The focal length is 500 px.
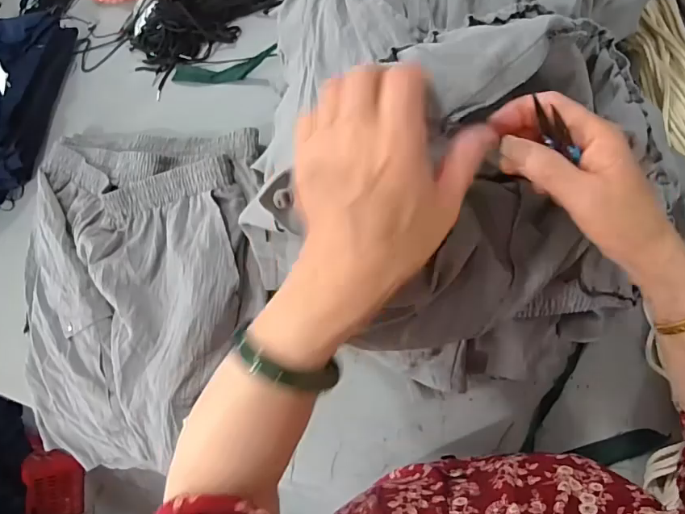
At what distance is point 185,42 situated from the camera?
2.382ft

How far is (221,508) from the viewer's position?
26.6 centimetres

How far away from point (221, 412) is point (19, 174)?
0.796 metres

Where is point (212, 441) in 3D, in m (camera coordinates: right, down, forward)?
(-0.081, 0.113, 0.283)

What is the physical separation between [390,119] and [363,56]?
16.6 cm

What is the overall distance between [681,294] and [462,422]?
29.8cm

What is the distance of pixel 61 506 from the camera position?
1.393 m

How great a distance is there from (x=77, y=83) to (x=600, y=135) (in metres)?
0.953

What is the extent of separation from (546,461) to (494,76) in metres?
0.278

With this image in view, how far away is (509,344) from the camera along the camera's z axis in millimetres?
442

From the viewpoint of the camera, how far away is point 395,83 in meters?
0.238

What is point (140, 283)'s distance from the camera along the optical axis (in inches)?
24.54

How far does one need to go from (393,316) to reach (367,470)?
0.244 meters

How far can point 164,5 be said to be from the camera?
711mm

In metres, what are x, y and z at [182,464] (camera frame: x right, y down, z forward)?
(-0.107, 0.135, 0.294)

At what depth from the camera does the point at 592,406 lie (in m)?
0.448

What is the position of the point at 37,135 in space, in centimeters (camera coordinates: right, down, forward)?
(-59.4, -24.5, 81.6)

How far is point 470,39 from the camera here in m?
0.282
